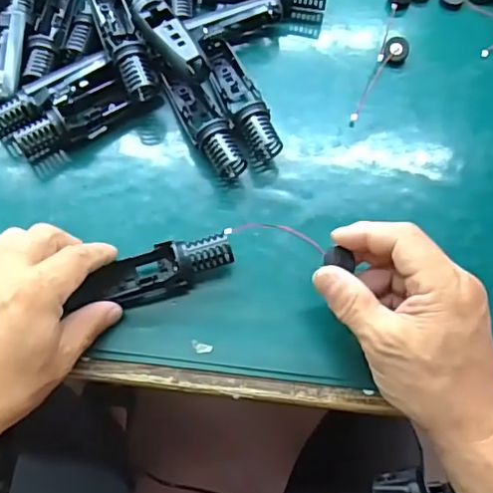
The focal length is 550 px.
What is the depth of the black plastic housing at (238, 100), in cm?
44.7
